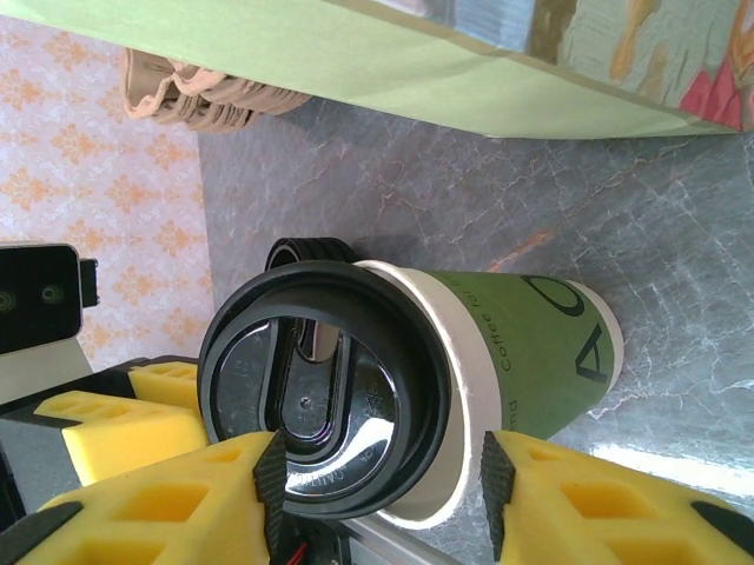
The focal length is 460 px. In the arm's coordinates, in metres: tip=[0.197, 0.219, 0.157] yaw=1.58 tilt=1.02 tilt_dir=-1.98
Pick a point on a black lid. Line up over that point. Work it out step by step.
Black lid: at (362, 412)
Spot straight below the gripper: (696, 349)
Gap right in the picture ≈ -0.030 m
Gap up in the picture ≈ -0.005 m
Picture right, in the arm's axes = (cos(yaw), sin(yaw)) = (cos(1.58), sin(1.58)) = (-0.009, 1.000)
Picture up, in the arm's axes = (-sin(yaw), cos(yaw)) = (-1.000, -0.009)
Move = gap right * picture right + gap up * picture up = -0.030 * (-0.009, 1.000) + (-0.005) * (-1.000, -0.009) = (0.005, -0.030) m
New position = tip + move = (0.197, 0.219) + (0.005, -0.030) = (0.202, 0.189) m
Distance to move = sqrt(0.005^2 + (-0.030)^2) = 0.030 m
Lined up to begin with (within 0.02 m)? 0.030 >= 0.02, so no
